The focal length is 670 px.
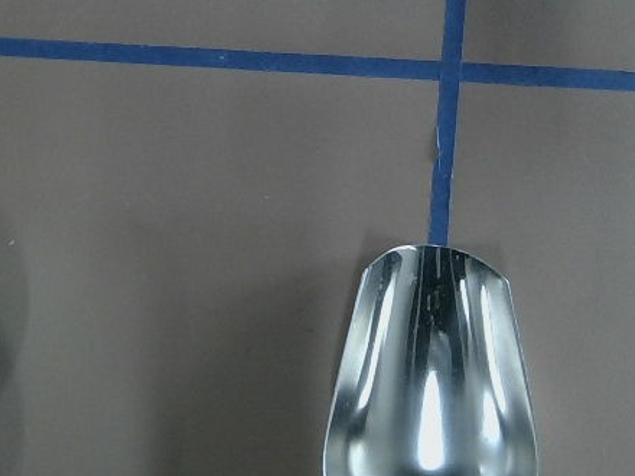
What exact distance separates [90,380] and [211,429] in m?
0.070

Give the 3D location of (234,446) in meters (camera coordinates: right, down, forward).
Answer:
(-0.043, 0.108, 0.355)

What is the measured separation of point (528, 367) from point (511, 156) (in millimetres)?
107

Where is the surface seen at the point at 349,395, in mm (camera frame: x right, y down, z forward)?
(16, 76, 327)

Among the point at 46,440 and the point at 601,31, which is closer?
the point at 601,31

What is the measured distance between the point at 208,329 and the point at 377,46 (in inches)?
6.72

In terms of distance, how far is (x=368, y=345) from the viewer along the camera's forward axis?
0.328m

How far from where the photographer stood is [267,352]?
35.0 centimetres

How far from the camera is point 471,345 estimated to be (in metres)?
0.323

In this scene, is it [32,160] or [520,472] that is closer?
[520,472]

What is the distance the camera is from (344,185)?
34.2cm

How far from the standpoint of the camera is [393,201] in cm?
34.0

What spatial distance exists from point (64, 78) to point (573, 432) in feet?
1.051

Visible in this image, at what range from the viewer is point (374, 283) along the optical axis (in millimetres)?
333

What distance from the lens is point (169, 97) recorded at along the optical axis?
34.8 cm

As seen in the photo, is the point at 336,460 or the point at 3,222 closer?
the point at 336,460

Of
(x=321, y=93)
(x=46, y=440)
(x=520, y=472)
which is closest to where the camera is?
(x=520, y=472)

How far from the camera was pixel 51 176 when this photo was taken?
0.356 metres

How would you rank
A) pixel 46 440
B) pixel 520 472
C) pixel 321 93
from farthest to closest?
pixel 46 440, pixel 321 93, pixel 520 472

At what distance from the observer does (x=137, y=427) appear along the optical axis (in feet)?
1.177

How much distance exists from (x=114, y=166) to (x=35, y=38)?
8.1 cm

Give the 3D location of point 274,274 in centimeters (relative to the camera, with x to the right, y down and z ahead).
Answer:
(-2.2, 1.9, 34.8)

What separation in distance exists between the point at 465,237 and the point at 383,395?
0.291ft
